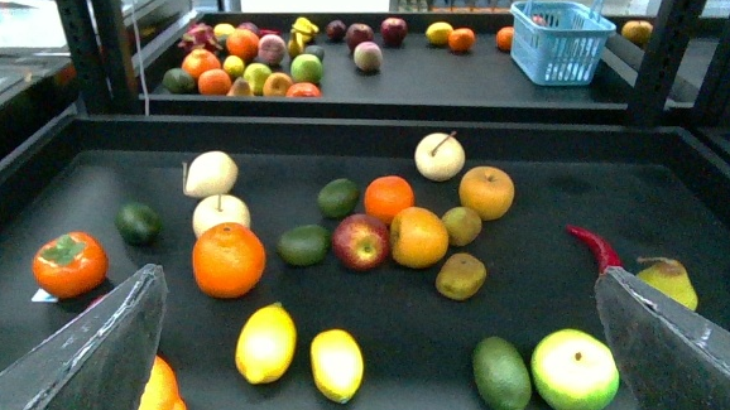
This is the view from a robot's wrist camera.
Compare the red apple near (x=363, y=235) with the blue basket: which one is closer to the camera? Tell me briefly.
Closer: the red apple
